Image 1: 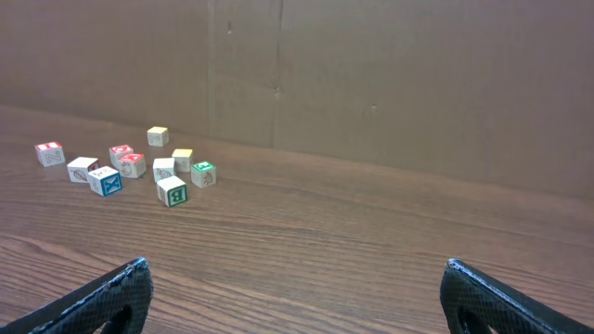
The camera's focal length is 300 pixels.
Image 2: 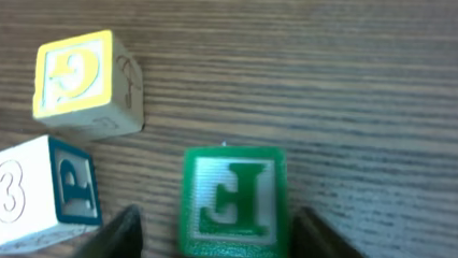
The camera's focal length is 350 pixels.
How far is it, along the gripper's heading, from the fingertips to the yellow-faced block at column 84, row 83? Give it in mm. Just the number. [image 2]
39
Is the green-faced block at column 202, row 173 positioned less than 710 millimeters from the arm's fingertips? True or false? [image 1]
True.
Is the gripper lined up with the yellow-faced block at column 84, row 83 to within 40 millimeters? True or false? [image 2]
False.
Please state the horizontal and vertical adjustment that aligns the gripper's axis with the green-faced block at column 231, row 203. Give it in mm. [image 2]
5 right, 5 up
